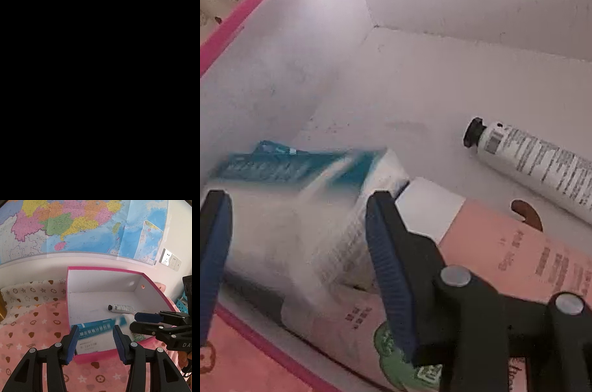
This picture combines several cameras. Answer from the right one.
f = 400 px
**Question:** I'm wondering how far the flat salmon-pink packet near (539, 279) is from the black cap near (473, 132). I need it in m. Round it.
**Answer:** 0.11 meters

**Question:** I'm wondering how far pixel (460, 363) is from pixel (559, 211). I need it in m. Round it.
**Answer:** 0.16 meters

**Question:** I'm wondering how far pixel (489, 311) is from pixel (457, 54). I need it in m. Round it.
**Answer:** 0.24 meters

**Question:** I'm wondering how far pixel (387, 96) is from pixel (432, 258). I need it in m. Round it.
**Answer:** 0.20 meters

